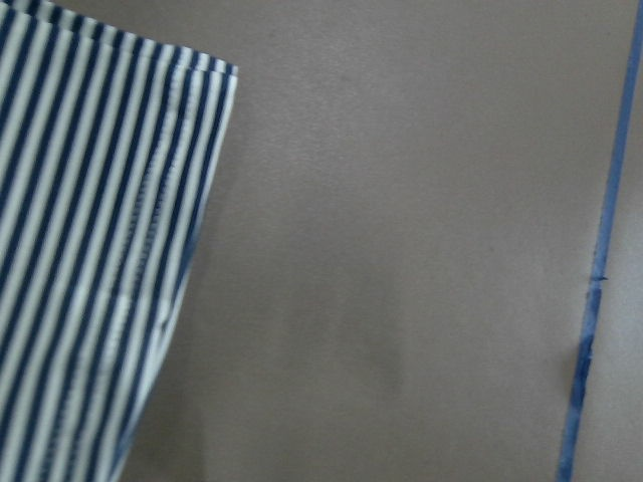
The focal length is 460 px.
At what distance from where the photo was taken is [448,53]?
22.6 cm

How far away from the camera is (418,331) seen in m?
0.20

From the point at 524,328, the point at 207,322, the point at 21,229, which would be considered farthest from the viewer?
the point at 524,328

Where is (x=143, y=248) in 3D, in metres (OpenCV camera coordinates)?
(-0.059, 0.003, 0.153)

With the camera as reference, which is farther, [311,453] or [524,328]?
[524,328]

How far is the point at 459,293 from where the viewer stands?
0.700ft

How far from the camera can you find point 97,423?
0.14m

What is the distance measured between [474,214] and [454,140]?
0.04 m

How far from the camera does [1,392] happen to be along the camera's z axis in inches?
5.23

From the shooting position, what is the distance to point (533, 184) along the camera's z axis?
242mm

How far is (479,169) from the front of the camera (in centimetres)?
22.7

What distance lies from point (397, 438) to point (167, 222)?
126 mm

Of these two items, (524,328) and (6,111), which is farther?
(524,328)

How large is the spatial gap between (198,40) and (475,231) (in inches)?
5.78

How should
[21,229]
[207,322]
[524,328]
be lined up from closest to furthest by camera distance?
[21,229]
[207,322]
[524,328]

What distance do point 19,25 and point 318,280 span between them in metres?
0.13

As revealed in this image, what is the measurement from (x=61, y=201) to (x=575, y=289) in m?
0.24

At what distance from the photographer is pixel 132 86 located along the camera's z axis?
0.16m

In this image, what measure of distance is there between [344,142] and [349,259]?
0.163 feet

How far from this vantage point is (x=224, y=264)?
0.17 meters

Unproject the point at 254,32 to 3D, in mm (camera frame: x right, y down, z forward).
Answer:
(-27, -82, 183)

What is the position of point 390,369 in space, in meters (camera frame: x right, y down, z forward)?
(0.028, 0.054, 0.193)
